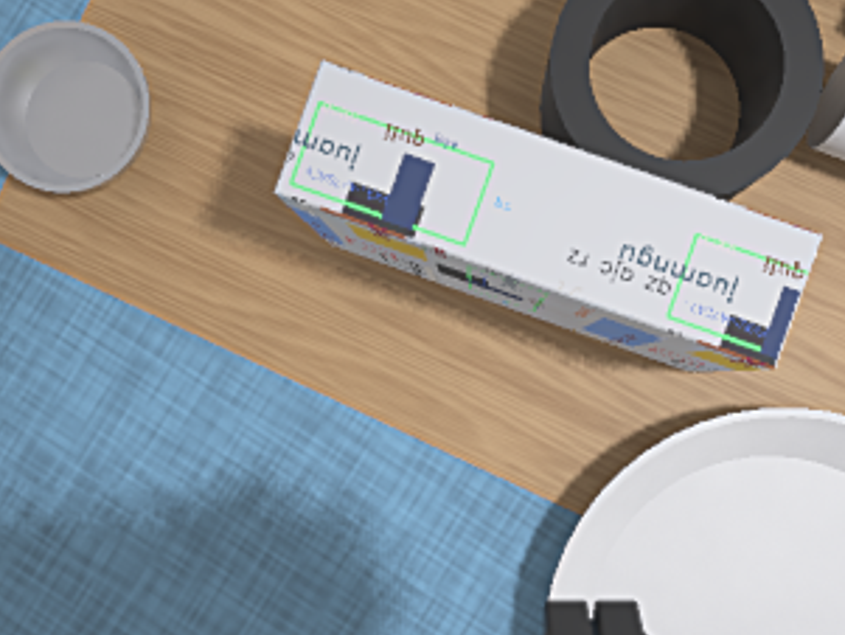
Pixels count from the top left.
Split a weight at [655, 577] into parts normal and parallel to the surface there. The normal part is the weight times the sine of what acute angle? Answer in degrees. 90
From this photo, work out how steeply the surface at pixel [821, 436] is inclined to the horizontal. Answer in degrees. 43
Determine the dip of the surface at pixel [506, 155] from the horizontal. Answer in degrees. 0
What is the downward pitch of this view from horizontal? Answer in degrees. 83
